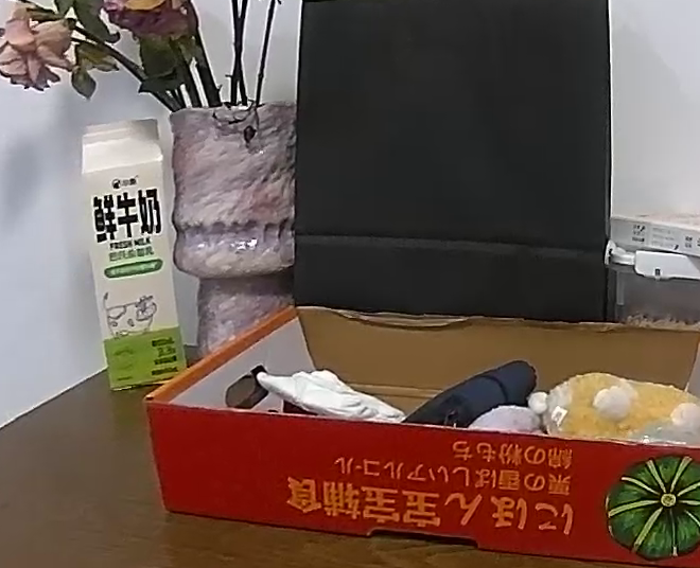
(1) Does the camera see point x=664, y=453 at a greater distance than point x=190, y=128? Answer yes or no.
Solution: no
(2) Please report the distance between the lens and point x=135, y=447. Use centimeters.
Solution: 55.5 cm
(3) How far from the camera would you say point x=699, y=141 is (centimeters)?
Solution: 63.0 cm
